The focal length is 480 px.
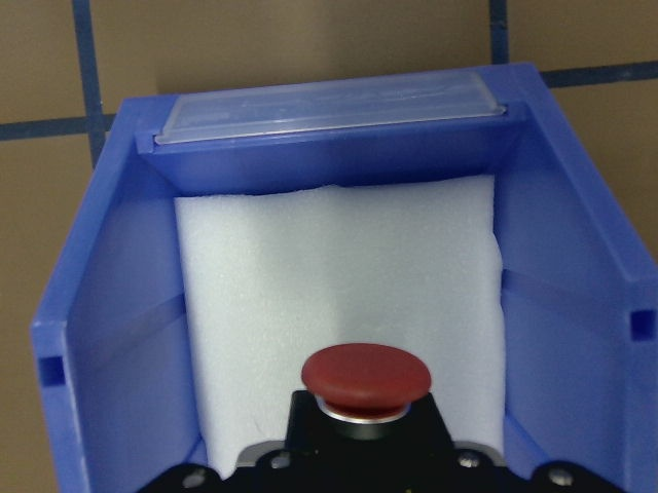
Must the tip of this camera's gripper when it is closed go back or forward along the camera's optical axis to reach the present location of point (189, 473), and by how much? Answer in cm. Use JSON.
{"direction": "back", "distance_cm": 5.4}

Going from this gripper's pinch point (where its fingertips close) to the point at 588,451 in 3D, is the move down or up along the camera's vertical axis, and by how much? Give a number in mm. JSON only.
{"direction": "down", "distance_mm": 19}

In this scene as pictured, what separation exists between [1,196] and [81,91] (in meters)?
0.08

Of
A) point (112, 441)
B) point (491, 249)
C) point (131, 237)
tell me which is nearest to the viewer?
point (112, 441)

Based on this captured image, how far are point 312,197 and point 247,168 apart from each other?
0.126ft

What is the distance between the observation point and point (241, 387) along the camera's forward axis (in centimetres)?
26.5

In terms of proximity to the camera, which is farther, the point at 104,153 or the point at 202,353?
the point at 202,353

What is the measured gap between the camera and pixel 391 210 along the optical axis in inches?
10.00

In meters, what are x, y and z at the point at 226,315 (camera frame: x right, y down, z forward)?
(-0.057, 0.037, 0.260)

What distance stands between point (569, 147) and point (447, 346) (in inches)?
4.82

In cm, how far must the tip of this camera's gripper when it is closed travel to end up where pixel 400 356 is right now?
2.5

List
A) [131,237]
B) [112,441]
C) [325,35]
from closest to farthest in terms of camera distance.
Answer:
[112,441], [131,237], [325,35]

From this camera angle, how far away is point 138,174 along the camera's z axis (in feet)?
0.71

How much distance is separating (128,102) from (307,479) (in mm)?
199

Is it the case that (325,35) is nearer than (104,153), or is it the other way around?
(104,153)

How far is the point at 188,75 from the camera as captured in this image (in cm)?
27.8

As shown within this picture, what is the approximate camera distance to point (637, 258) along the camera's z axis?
0.15m

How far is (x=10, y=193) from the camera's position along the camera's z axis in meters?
0.29

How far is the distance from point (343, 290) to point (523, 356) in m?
0.10

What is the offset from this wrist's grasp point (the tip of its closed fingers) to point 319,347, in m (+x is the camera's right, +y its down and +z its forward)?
(-0.019, -0.003, 0.101)

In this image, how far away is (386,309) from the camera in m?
0.26

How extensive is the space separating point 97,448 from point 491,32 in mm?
283

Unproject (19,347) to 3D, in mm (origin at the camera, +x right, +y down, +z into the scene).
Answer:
(-194, 62, 295)

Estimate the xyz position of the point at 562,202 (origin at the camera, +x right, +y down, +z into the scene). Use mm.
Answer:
(89, -18, 184)

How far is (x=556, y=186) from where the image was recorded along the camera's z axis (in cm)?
18.8

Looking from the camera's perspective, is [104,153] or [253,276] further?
[253,276]

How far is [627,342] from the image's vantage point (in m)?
0.15
